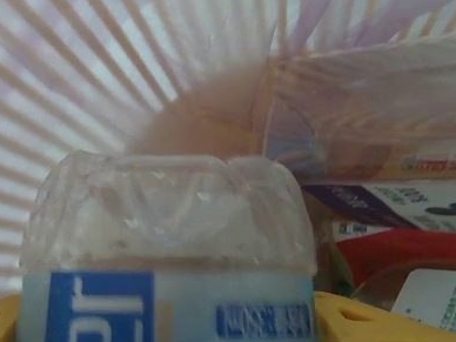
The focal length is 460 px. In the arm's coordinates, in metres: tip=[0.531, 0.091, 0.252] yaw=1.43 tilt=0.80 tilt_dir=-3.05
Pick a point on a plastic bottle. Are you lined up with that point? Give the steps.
Plastic bottle: at (166, 319)
Spot straight below the gripper: (168, 317)
Gap right in the image ≈ 0.008 m
Gap up in the image ≈ 0.000 m
Image right, in the arm's axes = (cos(yaw), sin(yaw)) = (cos(1.43), sin(1.43)) = (0.140, 0.990)
Image up, in the arm's axes = (-sin(yaw), cos(yaw)) = (-0.990, 0.140)
Move = gap right * image right + gap up * image up = 0.008 * (0.140, 0.990) + 0.000 * (-0.990, 0.140) = (0.001, 0.008) m
Goal = tip + move = (0.531, 0.091) + (0.001, 0.008) = (0.532, 0.099) m
Length of the move = sqrt(0.001^2 + 0.008^2) = 0.008 m
Lined up (within 0.02 m)? 0.008 < 0.02, so yes
